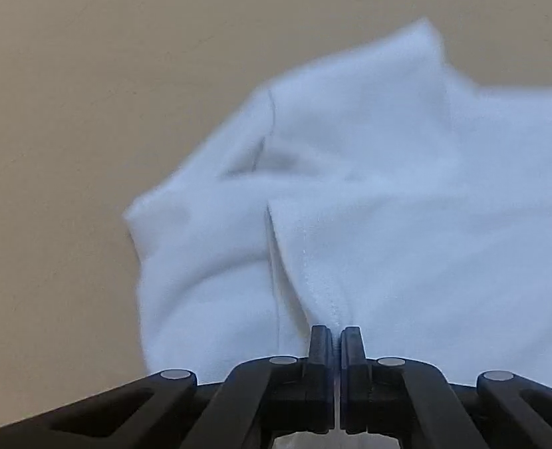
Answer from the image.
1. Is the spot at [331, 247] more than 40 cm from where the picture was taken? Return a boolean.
false
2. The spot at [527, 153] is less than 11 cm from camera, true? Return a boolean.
false
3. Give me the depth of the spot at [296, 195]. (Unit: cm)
19.4 cm.
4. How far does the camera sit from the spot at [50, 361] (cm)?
22.0 cm, roughly.
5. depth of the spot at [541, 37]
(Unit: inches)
The camera is 9.9 in from the spot at [541, 37].
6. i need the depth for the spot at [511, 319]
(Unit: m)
Estimated at 0.183 m.
